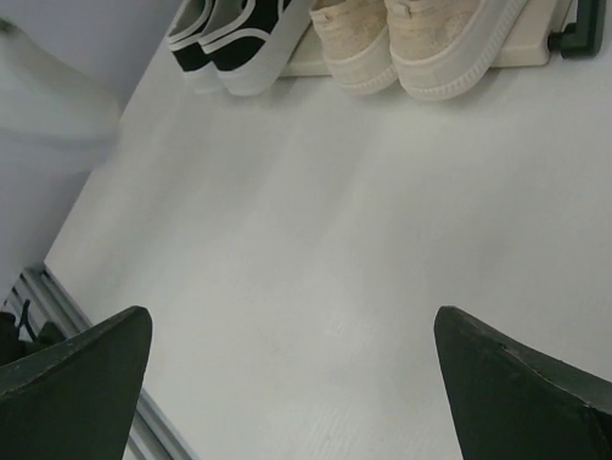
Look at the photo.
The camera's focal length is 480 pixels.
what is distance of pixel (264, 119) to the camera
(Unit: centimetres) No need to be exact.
About 61 centimetres.
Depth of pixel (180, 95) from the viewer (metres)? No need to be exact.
About 0.77 metres.
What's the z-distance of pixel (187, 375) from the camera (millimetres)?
Estimated at 519 millimetres.
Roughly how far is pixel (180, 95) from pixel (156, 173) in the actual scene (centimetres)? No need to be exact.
About 14 centimetres.
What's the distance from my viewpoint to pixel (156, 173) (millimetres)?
Close to 724 millimetres.
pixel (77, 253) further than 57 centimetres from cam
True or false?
true
